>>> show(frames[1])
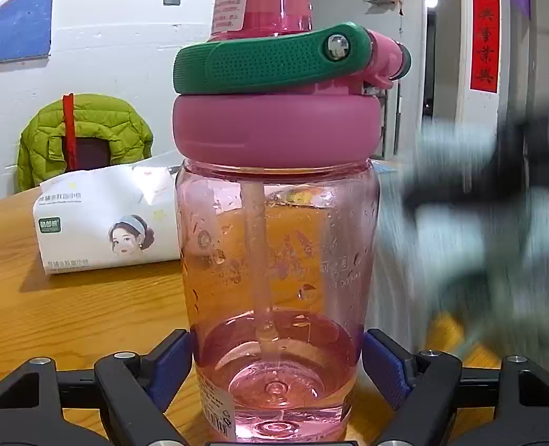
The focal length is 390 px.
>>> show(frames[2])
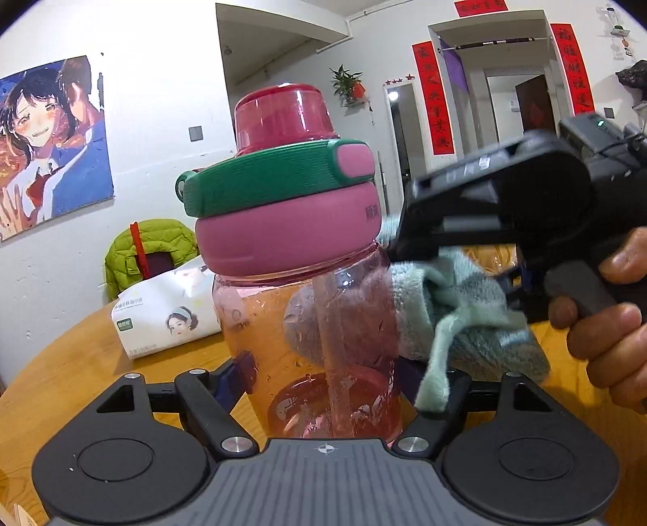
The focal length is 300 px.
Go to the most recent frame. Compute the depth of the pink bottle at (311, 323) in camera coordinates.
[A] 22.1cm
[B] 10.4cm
[B]

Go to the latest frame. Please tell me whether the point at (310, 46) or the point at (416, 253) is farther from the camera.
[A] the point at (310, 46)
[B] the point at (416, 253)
[A]

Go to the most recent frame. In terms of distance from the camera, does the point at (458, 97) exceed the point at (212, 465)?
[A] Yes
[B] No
[A]

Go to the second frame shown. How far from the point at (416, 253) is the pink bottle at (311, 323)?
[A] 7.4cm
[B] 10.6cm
[A]

